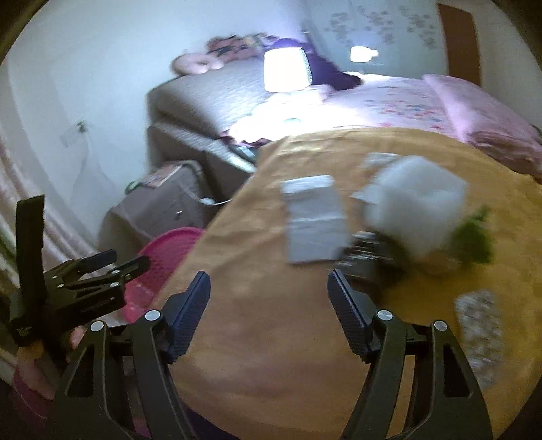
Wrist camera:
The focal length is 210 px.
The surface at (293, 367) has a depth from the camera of 128 mm.
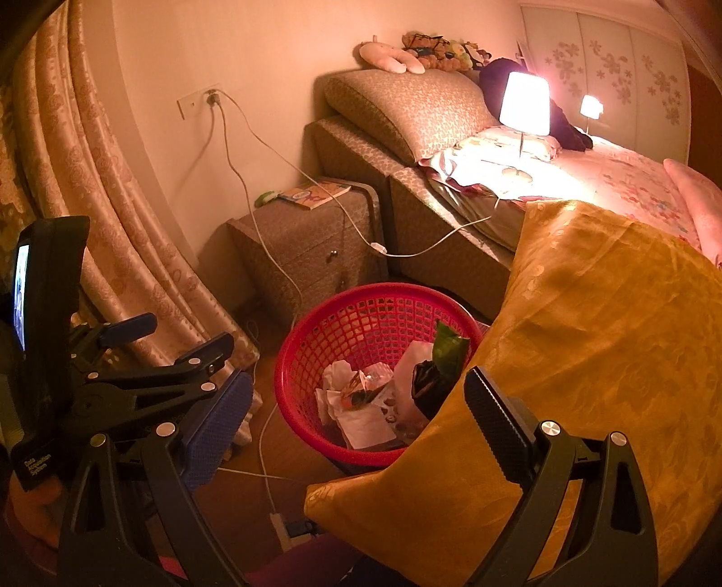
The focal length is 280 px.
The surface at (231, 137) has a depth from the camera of 822 mm.
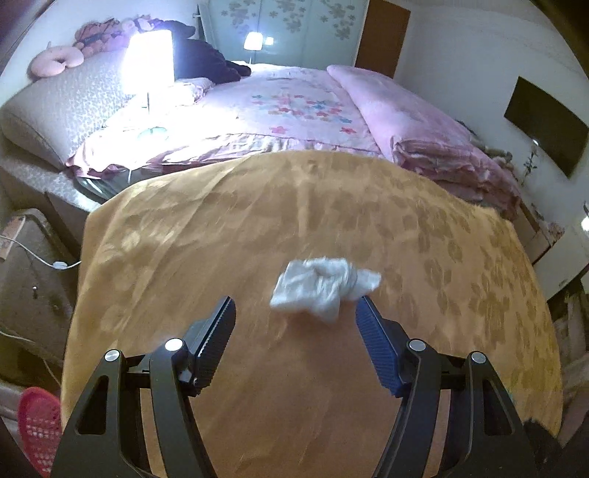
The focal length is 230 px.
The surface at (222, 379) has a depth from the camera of 111 mm.
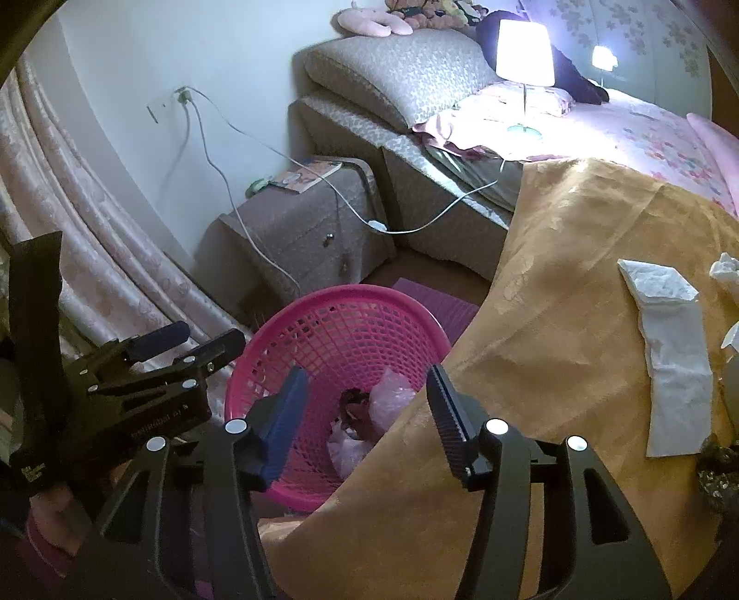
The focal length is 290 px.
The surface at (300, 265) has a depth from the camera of 838 mm.
